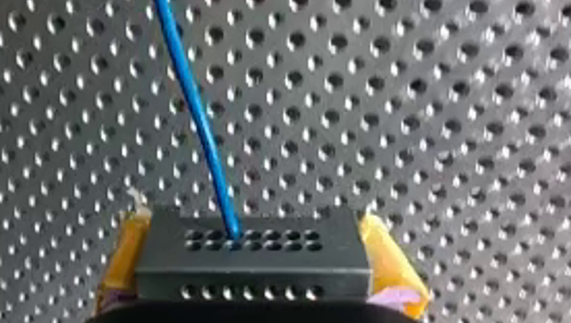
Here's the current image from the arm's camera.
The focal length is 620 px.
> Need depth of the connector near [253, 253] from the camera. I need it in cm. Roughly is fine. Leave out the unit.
11
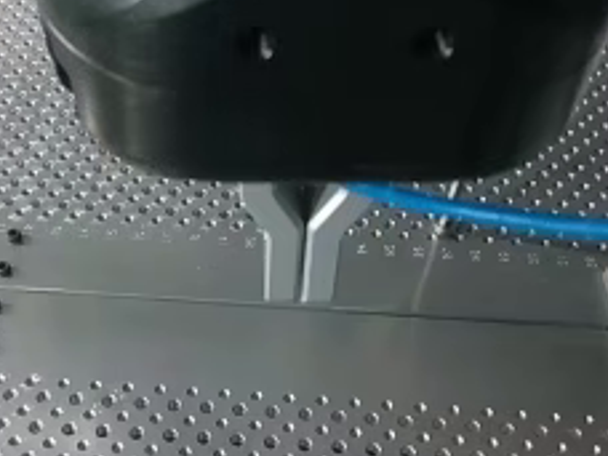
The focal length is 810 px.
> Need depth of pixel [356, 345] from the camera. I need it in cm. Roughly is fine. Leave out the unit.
53
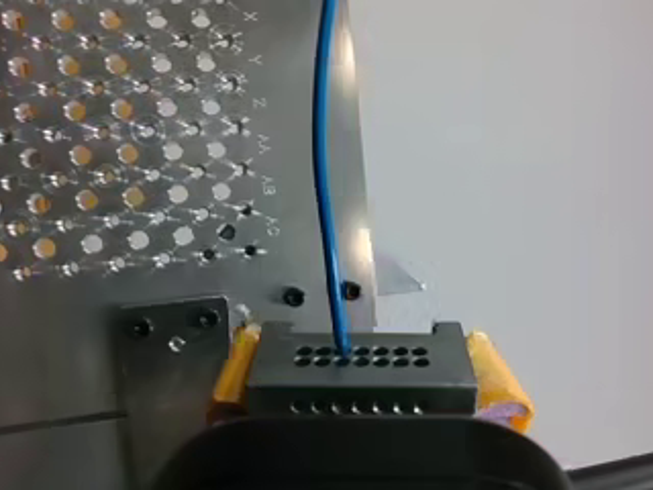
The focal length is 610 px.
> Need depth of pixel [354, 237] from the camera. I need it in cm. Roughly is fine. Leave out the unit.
31
